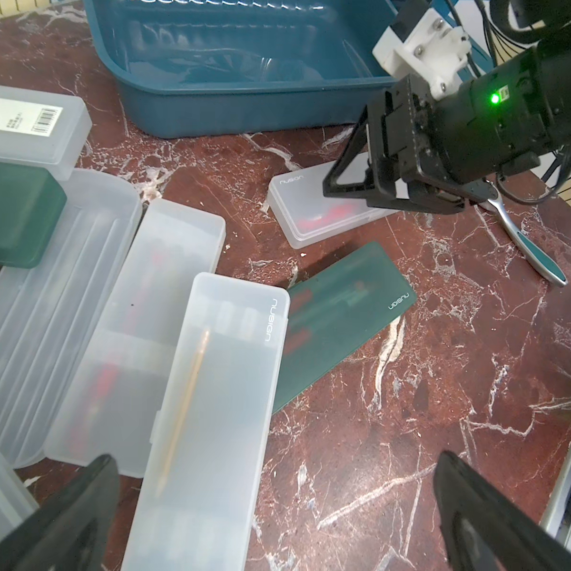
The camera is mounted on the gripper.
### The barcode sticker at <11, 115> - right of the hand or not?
No

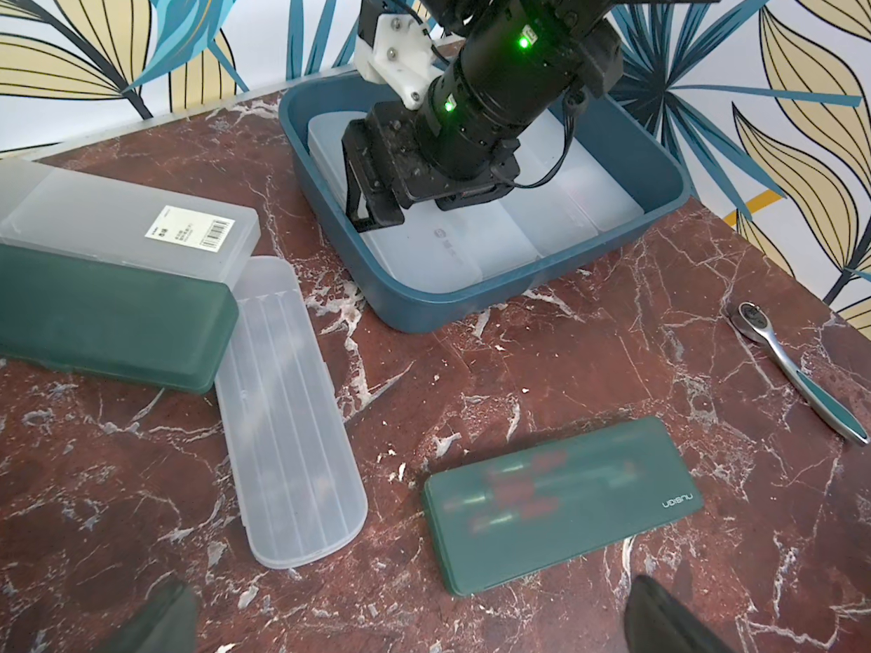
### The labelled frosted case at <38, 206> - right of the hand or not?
No

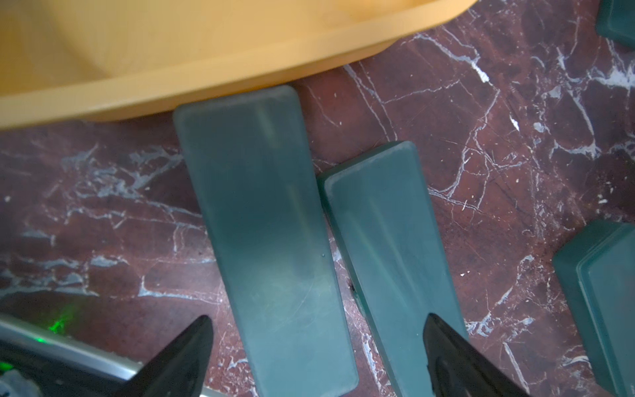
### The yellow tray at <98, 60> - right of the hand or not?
No

